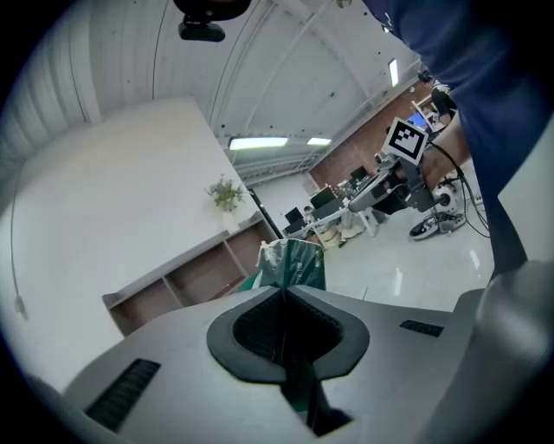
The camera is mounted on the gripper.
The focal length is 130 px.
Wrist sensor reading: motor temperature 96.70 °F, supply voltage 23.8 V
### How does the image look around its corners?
Dark and vignetted

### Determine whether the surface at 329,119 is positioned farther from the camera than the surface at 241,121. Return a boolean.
True

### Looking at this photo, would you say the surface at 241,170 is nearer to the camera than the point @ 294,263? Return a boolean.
False

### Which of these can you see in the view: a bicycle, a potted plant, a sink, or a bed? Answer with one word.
Plant

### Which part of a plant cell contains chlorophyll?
The chloroplast

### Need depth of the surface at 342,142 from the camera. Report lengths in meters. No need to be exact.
4.0 m

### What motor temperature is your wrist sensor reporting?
96.70 °F

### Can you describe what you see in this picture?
A tilted fisheye view shows a gripper in front of a green bag, with a shelf and a plant on the left, and a person in dark blue clothing, desks with monitors and a black-and-white square marker on the right.

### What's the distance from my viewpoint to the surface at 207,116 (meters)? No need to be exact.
1.4 m

